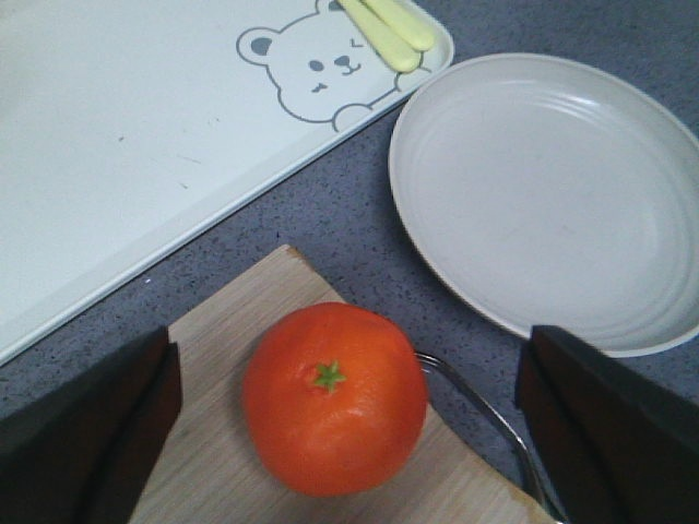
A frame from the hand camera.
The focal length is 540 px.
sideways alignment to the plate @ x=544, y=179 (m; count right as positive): 0.120
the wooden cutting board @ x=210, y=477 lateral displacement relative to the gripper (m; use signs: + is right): -0.054
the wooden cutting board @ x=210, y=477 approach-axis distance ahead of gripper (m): 0.073
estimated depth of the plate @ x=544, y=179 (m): 0.325
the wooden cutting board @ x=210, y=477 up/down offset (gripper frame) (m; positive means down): 0.092
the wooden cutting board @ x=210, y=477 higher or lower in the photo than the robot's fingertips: lower
